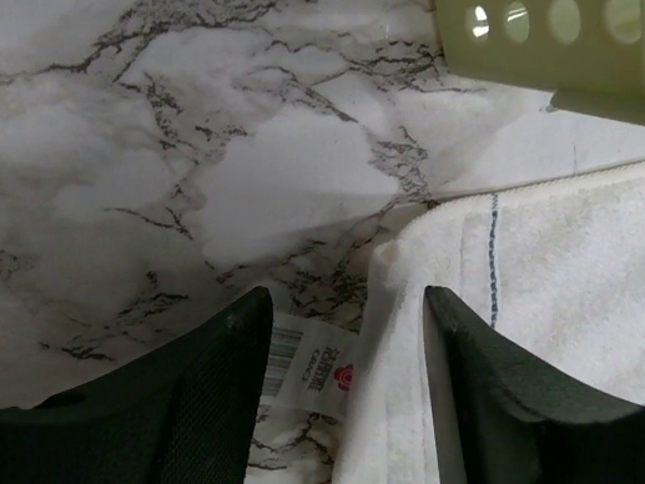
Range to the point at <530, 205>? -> approximately 17.9 centimetres
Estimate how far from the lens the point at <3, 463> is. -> approximately 4.8 centimetres
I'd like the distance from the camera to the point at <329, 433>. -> approximately 18.1 centimetres
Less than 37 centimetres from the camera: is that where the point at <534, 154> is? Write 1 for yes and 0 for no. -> 1
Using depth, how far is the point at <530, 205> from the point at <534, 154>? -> approximately 1.8 centimetres
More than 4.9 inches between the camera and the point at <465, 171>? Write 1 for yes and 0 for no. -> 1
